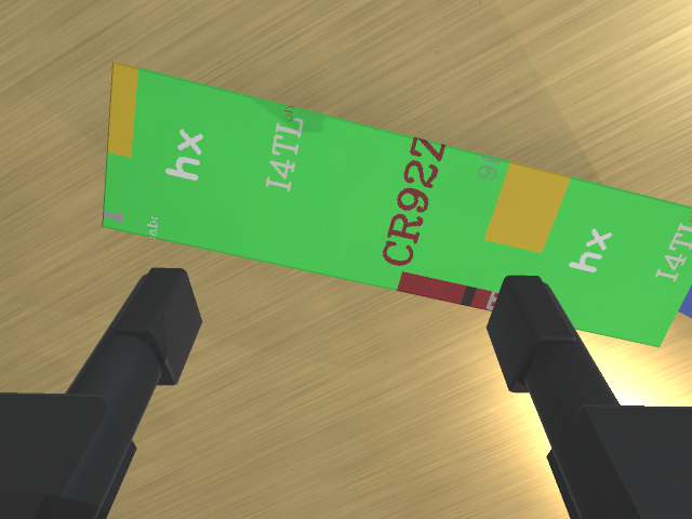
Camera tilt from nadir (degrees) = 16
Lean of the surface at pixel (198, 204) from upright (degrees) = 90
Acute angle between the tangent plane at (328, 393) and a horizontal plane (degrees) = 0
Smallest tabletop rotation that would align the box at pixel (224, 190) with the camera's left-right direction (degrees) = 13
